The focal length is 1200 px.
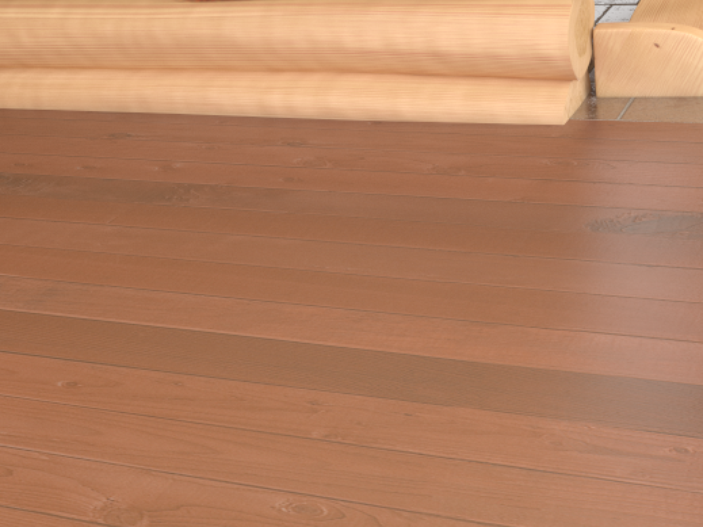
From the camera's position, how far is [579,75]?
439cm

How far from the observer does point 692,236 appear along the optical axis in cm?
341

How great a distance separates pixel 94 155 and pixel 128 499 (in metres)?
2.36

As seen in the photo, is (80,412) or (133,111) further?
(133,111)

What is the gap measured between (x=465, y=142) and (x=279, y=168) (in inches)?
26.6

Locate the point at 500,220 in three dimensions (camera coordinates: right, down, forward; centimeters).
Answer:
(46, -13, 370)

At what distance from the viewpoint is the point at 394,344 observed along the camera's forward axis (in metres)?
3.09

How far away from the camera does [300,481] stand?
103 inches

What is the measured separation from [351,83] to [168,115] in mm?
839

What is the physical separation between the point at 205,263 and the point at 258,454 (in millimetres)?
1088

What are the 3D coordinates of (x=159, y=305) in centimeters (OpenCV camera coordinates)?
(-54, 12, 348)

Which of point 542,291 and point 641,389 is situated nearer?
point 641,389

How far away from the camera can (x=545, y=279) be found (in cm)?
330

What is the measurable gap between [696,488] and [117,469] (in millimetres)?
1278

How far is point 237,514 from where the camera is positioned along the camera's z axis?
2540mm

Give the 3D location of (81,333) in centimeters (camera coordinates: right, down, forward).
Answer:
(-74, 19, 339)

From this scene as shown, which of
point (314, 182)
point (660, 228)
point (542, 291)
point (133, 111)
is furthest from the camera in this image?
point (133, 111)

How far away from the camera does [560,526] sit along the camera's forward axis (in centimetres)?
235

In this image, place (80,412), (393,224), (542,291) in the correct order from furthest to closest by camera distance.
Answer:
(393,224), (542,291), (80,412)

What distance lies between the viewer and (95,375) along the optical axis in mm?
3162

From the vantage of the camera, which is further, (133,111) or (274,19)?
(133,111)

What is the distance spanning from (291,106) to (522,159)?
1116 millimetres

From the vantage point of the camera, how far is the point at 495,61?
4.43 metres
